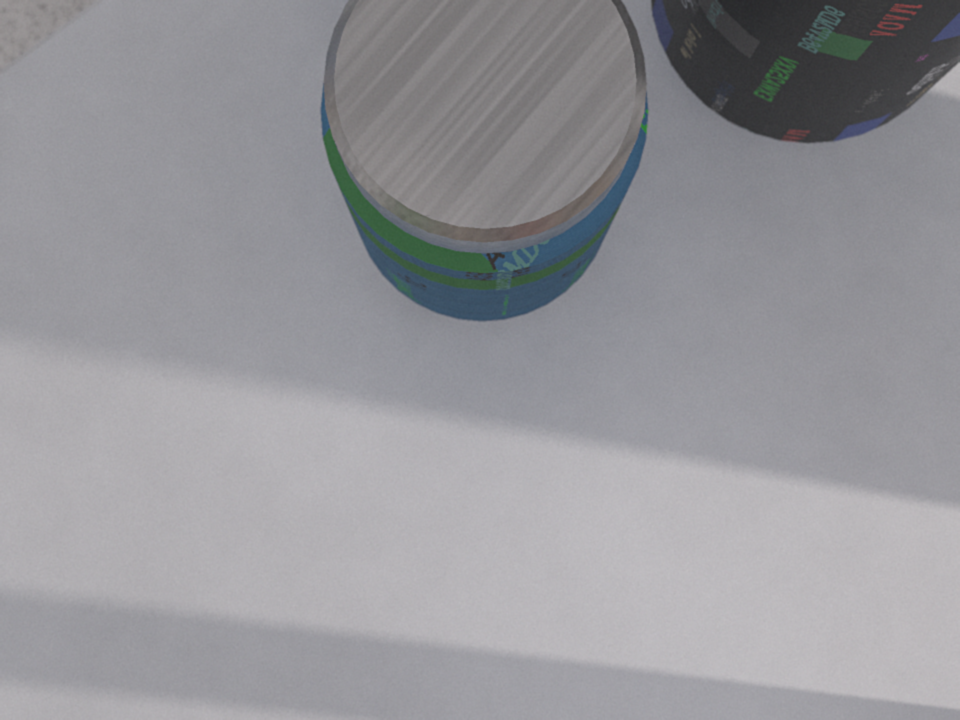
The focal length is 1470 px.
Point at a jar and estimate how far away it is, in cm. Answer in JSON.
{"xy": [484, 143], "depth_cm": 25.0}
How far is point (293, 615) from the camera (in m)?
0.34
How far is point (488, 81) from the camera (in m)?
0.25
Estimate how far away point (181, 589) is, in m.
0.34
